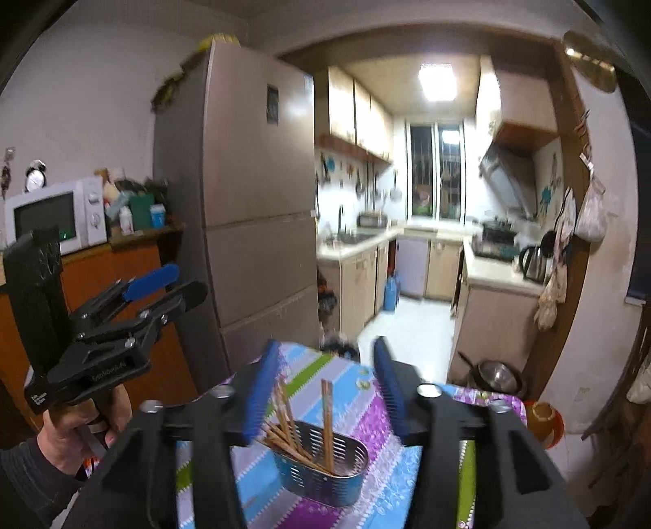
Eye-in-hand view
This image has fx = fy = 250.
> What is the depth value of the surface at x=426, y=281 (metres)? Answer in JSON.
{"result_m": 2.7}
> What is the depth value of the surface at x=523, y=351 (metres)? Answer in JSON.
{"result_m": 1.1}
> What is the depth value of the surface at x=372, y=106 (metres)? Answer in JSON.
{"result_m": 2.1}
> What is the depth value of the surface at x=265, y=225 (metres)? Answer in JSON.
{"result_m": 0.9}
